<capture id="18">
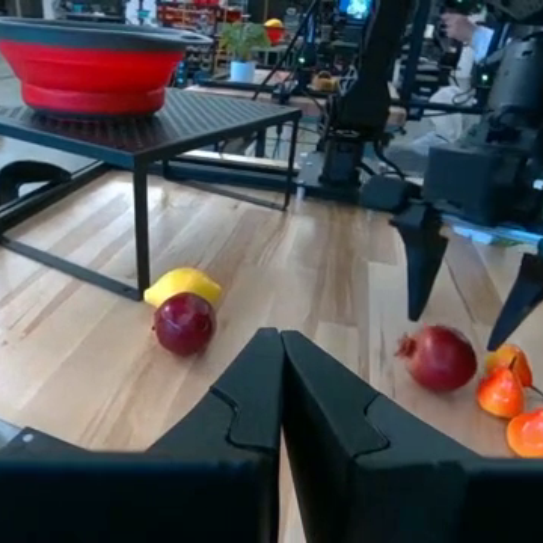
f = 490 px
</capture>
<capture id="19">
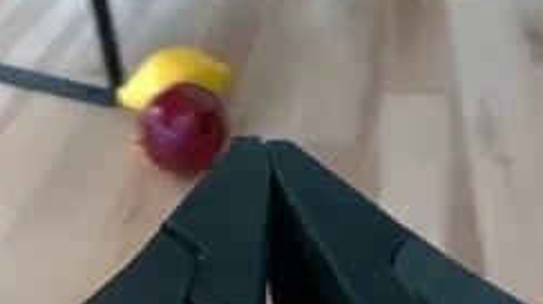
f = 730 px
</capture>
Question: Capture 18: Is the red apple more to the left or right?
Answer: Left.

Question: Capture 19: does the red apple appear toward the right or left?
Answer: Left.

